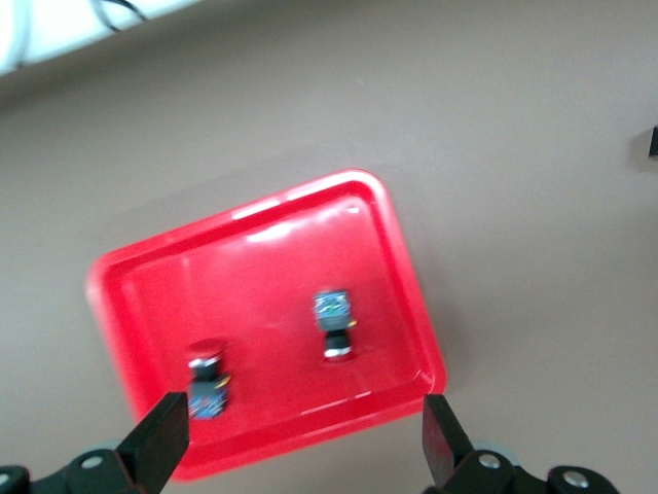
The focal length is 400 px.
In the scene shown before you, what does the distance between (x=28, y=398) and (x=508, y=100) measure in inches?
25.00

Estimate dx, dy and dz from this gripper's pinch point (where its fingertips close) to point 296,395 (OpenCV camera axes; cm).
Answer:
(-3.0, 9.9, 28.1)

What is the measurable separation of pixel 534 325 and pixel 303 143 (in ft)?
1.05

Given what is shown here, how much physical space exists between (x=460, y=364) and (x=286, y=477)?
234 mm

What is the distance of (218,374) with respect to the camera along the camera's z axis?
42.8 centimetres

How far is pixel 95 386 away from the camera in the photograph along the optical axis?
454 mm

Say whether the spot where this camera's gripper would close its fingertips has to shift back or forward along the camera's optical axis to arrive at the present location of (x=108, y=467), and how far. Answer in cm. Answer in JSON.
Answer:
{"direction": "back", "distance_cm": 6.3}

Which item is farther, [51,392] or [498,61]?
[51,392]

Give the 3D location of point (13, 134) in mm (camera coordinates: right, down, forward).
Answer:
(-357, -131, 444)

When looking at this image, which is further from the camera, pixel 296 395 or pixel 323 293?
pixel 296 395

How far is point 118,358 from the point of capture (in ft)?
1.38

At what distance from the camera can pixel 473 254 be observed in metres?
0.43

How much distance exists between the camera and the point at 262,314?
44.3cm

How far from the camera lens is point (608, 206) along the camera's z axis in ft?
1.39

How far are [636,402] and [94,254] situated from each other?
2.042 feet

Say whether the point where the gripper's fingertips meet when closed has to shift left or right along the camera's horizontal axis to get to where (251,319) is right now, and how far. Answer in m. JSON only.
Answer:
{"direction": "left", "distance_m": 0.080}

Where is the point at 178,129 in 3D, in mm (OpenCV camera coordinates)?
(-169, -134, 436)

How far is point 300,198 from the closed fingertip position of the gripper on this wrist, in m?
0.27

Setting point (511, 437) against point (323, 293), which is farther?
point (511, 437)

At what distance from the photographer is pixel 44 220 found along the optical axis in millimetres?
447

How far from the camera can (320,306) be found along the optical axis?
0.41 meters

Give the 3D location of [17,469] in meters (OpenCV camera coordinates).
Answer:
(-0.079, 0.055, 0.100)

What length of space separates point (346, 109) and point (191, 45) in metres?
0.18

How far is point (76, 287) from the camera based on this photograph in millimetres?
450

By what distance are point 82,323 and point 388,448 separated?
1.227 ft
